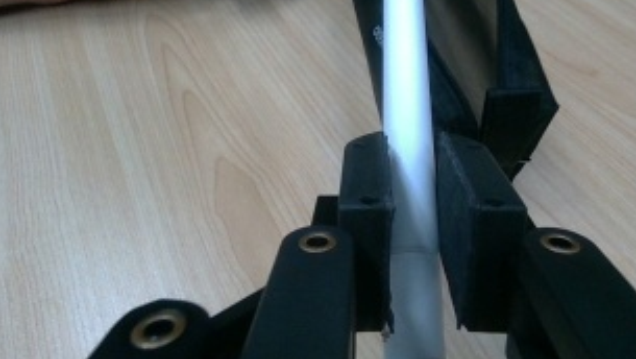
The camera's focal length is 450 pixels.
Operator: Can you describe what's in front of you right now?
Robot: My black gripper jaws are on either side of a white rod-like object above a light wood-grain surface, with a black angular object behind it.
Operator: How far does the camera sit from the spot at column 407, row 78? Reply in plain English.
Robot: 5.5 inches from the camera.
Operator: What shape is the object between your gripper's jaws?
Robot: It is long, straight and rounded, like a rod or tube.
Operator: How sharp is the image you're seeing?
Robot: It is a bit soft and low in resolution, but the main shapes are still easy to make out.
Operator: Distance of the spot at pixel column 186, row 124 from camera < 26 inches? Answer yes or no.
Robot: Yes.
